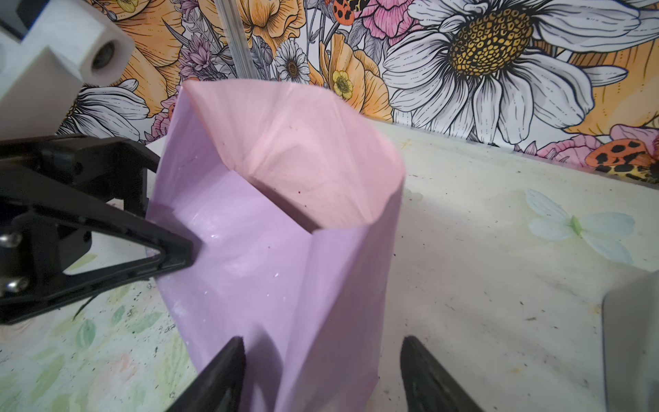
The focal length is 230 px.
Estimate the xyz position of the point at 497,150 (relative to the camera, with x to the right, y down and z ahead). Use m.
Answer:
(0.298, -0.107, 0.393)

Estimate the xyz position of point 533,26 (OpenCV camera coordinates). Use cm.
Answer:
(28.2, -24.0, 31.0)

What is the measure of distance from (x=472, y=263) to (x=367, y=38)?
43.5 centimetres

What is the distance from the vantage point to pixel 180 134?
0.425 ft

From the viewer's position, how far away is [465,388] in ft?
0.620

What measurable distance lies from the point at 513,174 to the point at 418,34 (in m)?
0.269

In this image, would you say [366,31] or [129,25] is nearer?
[366,31]

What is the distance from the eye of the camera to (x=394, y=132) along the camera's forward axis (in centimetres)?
46.1

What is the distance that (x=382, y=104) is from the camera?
51.5 centimetres

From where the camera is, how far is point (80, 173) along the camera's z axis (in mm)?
144

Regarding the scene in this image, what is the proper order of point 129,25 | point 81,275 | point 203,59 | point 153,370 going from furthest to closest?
point 203,59 > point 129,25 > point 153,370 > point 81,275

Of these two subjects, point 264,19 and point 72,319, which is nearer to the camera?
point 72,319

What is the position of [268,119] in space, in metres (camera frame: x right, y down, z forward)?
(-0.030, -0.051, 0.127)

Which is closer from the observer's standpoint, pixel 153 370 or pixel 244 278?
pixel 244 278

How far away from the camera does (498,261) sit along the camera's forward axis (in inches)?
10.14

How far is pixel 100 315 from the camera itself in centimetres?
27.4

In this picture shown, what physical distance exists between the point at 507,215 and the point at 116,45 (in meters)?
0.401

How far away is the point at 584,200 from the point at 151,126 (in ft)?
2.854

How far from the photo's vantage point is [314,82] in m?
0.607

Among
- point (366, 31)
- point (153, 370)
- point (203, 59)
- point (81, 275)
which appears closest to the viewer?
point (81, 275)

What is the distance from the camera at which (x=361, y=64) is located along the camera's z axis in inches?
19.42

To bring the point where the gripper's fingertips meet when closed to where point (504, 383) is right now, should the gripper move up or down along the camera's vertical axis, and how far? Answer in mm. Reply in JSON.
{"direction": "down", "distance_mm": 76}

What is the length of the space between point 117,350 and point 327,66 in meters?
0.607

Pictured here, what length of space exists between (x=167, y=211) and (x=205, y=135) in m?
0.052

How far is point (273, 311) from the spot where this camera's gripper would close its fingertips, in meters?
0.028

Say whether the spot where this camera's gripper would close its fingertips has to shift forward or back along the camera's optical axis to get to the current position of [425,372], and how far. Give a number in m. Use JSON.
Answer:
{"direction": "back", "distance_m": 0.022}

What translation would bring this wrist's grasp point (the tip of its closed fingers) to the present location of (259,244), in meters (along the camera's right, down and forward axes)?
(-0.034, -0.037, 0.032)
